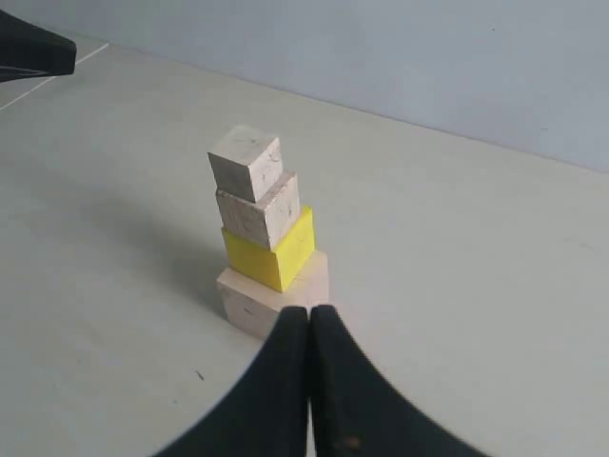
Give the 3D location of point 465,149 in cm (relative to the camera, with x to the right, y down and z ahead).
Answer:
(23.9, -9.1, 69.0)

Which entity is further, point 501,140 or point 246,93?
point 246,93

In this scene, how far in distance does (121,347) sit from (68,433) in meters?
0.092

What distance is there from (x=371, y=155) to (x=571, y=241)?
28.2 cm

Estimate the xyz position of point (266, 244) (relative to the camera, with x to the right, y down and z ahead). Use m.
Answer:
(-0.030, 0.028, 0.391)

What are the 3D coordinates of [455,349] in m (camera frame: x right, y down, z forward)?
(0.152, 0.139, 0.472)

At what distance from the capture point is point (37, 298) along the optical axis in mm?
563

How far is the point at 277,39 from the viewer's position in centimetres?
78.0

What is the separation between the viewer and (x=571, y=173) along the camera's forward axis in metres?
0.637

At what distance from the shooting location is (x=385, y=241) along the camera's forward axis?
1.901ft

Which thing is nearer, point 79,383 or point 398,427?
point 398,427

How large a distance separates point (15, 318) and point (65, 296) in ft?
0.183

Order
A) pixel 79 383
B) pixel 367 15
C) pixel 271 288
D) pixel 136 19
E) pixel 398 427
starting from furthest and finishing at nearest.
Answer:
pixel 136 19 > pixel 367 15 > pixel 79 383 > pixel 271 288 > pixel 398 427

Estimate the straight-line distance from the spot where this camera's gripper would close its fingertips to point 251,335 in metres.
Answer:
0.400

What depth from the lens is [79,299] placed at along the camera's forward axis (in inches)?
21.93

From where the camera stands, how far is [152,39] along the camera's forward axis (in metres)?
0.955

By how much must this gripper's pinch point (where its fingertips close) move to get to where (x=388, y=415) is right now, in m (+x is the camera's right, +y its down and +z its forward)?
(0.011, -0.003, -0.050)

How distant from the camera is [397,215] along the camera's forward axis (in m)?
0.607

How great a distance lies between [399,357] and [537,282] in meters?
0.182

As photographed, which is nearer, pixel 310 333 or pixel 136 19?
pixel 310 333

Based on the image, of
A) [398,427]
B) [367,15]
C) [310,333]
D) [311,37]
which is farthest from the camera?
[311,37]

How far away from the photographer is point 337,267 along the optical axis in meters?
0.557

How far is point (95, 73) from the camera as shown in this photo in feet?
3.088

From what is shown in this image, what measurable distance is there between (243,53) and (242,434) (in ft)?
2.774

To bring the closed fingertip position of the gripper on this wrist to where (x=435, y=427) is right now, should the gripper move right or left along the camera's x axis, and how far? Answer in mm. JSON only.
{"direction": "right", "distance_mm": 17}

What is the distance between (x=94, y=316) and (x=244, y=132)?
1.042 ft

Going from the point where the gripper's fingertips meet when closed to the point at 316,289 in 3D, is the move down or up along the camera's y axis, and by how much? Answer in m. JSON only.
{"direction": "down", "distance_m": 0.046}
